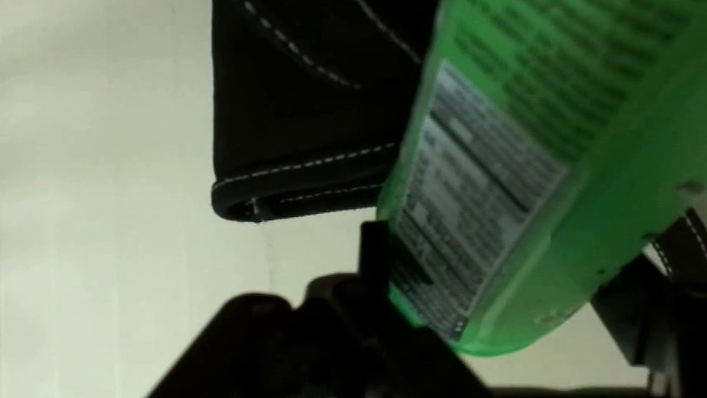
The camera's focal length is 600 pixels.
Between point (648,130) and point (88,122), the one that lies farther from the camera is point (88,122).
Between point (123,168) and point (337,231), the one that lies farther from the camera is point (123,168).
The distance from point (123,168) to point (588,349) is 15.5 inches.
Along the camera's viewing axis, point (147,120) is 20.0 inches out.
By my estimate, point (588,349) is 12.4 inches from the camera.
